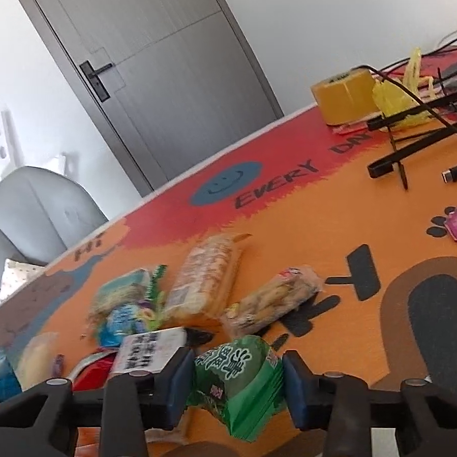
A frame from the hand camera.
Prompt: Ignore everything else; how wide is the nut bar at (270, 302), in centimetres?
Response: 2.2 cm.

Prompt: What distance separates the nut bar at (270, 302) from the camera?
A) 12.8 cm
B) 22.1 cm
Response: B) 22.1 cm

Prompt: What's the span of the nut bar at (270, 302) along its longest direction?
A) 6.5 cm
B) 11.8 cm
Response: A) 6.5 cm

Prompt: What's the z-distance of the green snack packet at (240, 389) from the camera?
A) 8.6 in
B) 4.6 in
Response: B) 4.6 in

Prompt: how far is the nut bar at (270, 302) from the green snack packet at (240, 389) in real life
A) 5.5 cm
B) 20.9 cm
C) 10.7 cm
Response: C) 10.7 cm

